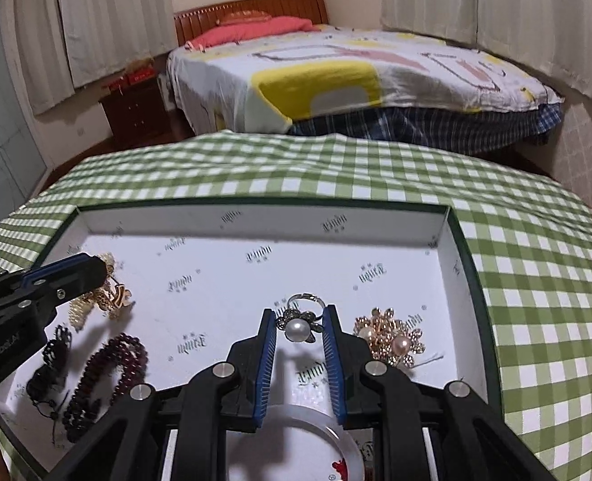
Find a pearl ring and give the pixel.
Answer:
[298, 323]

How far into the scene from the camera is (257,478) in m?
0.09

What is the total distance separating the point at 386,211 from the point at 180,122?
7.314ft

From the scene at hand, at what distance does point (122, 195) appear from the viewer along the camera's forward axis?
0.915 ft

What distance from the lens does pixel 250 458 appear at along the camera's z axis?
0.324 feet

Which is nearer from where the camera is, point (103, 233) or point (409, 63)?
point (103, 233)

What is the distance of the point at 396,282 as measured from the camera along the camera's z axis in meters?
0.16

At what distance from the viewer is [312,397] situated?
4.74 inches

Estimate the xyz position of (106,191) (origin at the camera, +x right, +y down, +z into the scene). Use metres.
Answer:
(-0.244, -0.066, 0.291)

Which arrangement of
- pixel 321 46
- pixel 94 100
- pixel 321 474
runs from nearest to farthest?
1. pixel 321 474
2. pixel 321 46
3. pixel 94 100

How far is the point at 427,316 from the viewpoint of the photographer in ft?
0.47

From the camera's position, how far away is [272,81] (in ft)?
1.15

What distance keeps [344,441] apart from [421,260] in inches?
4.92

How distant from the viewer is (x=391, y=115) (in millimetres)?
438

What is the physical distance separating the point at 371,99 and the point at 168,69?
77.55 inches

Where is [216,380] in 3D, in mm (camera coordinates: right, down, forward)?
(-24, 41, 72)

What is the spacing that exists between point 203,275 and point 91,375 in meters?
0.11

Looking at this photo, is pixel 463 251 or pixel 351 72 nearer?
pixel 463 251
